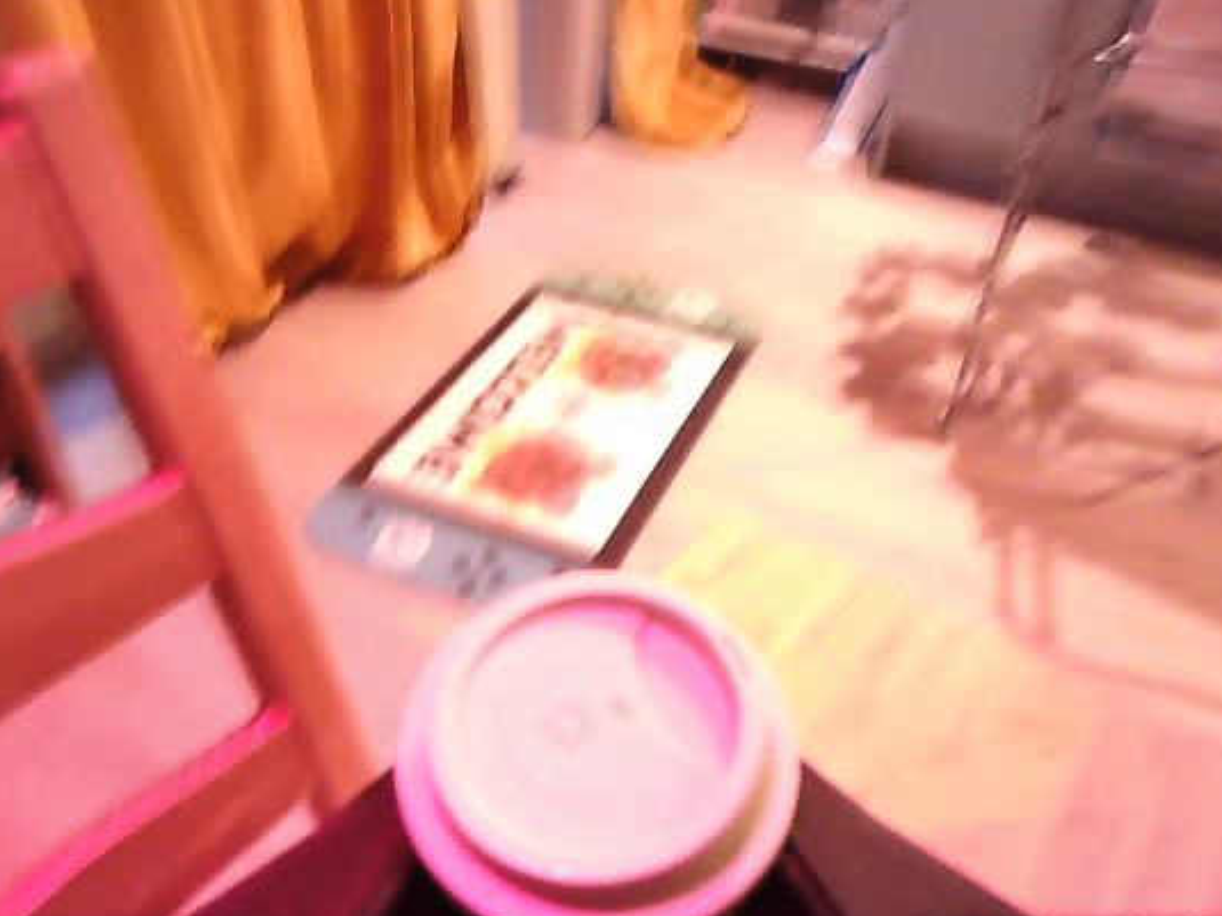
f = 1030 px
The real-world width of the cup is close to 0.032 meters.
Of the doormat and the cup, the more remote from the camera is the doormat.
